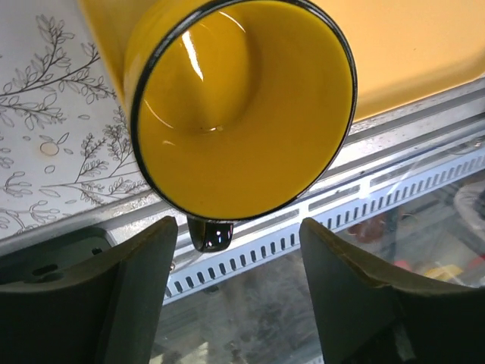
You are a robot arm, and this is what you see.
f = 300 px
to get centred horizontally in the frame, the yellow tray at (418,48) needs to go left.
Moving the yellow cup at (239,86) over to the yellow tray at (418,48) requires a horizontal shift in the frame to the right.
